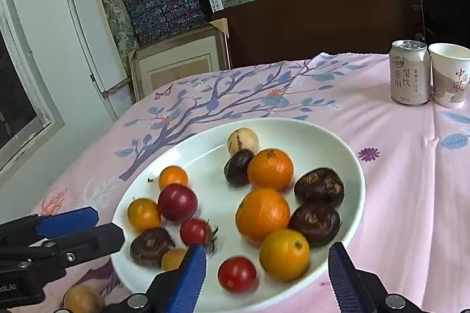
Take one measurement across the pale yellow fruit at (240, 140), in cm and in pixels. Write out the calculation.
Actual size ≈ 3.6 cm
Edge pixels: (228, 141), (258, 140)
Size in the image = √((258 − 228)² + (141 − 140)²) = 30 px
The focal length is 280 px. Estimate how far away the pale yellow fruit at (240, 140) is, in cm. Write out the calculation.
Depth = focal length × actual size / size in the image = 280 × 3.6 / 30 = 33.6 cm
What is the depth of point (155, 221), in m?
0.259
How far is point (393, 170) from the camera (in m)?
0.274
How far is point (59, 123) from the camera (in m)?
1.107
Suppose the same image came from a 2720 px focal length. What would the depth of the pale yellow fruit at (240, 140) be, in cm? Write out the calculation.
Depth = focal length × actual size / size in the image = 2720 × 3.6 / 30 = 326.4 cm
